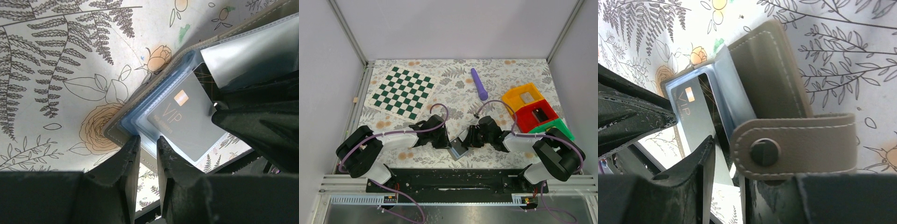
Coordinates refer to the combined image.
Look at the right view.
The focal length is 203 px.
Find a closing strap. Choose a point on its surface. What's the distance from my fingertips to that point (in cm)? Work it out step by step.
Where the fingertips would meet: at (726, 139), depth ≈ 14.9 cm
Closing strap: at (793, 142), depth ≈ 6.2 cm
Ahead = object depth − fingertip depth = 6.2 − 14.9 = -8.7 cm
Right of the fingertips ≈ 2.1 cm
Down from the fingertips ≈ -1.0 cm
Total distance = √(ahead² + right² + down²) = √((-8.7)² + 2.1² + (-1.0)²) = 9.0 cm
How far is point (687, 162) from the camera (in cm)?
9.3
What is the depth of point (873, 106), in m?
0.092
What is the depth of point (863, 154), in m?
0.101
